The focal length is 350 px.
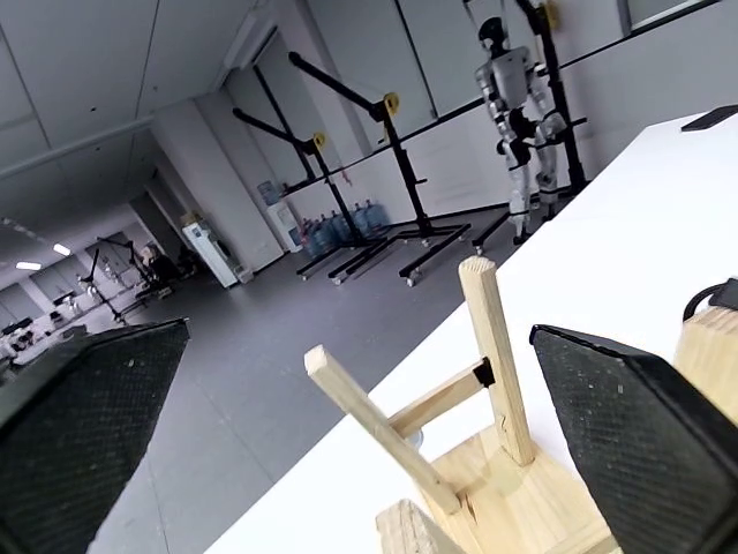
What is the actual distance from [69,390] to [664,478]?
0.314 ft

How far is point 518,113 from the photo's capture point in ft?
5.920

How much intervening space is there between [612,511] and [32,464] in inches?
3.85

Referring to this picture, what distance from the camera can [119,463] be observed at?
0.230 ft

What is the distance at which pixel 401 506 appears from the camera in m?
0.132

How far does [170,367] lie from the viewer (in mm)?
90

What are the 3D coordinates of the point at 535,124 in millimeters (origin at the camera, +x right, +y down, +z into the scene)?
(886, -946, 1861)

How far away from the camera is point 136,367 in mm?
75

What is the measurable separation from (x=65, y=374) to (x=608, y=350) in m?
0.097

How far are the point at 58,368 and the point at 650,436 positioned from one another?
0.098 meters

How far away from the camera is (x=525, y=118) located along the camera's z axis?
6.022 feet

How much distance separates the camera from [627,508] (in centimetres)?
6.3

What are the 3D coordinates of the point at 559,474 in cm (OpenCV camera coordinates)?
(17.6, 15.9, 32.3)

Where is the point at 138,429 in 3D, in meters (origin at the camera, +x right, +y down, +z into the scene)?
(-0.050, 0.028, 0.077)

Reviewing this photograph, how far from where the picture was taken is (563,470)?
0.326 meters

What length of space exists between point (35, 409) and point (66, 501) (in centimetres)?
1.7

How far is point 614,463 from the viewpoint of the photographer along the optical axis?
67 mm
